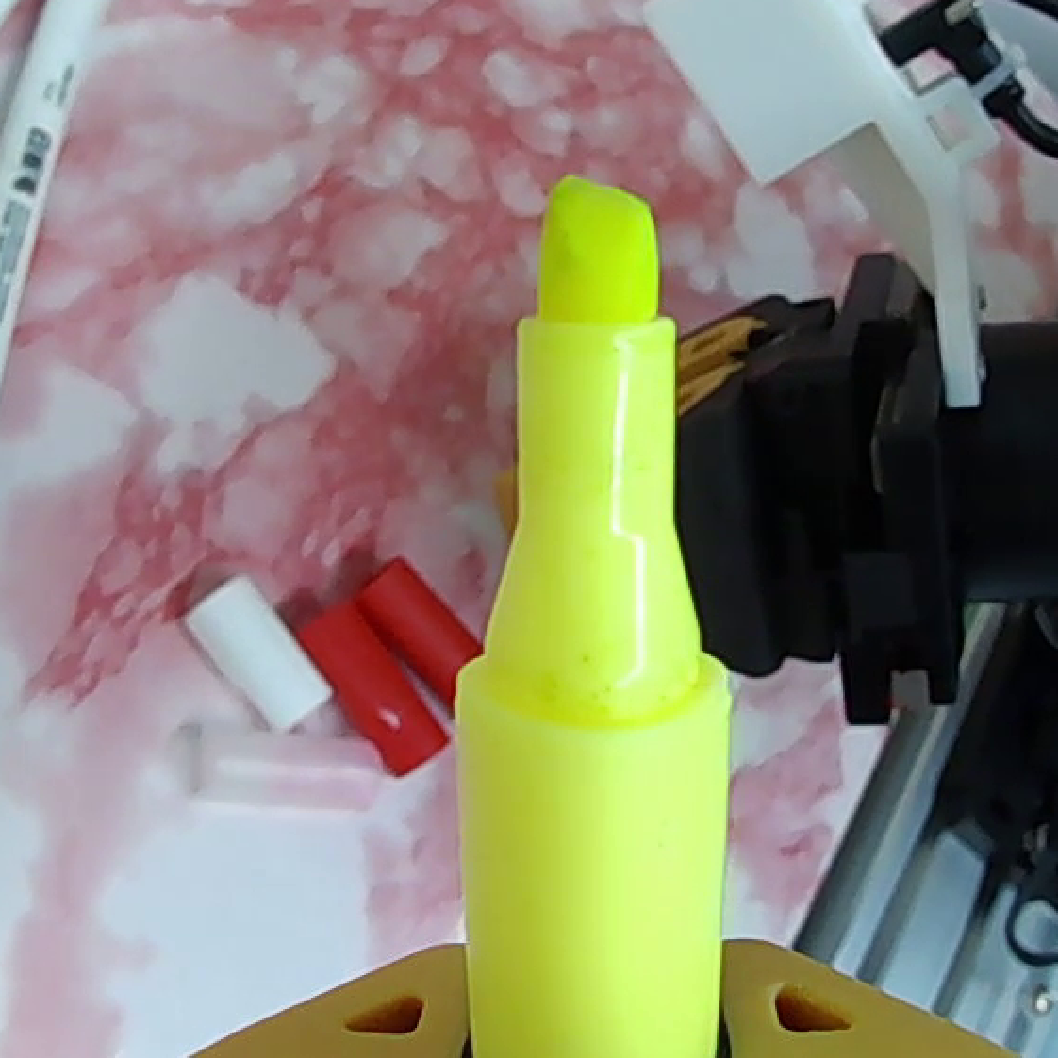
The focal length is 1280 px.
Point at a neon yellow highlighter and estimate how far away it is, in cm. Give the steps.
Position in the image: (589, 530)
Endpoints: (457, 753), (728, 753)
Span in the image = 728 - 457 = 271 px
True span ≈ 1.5 cm
Distance from the camera = focal length · true span / span in the image = 1280 · 1.5 / 271 = 7.1 cm
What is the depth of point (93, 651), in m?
0.241
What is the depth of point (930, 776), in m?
0.349
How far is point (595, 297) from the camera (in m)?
0.071
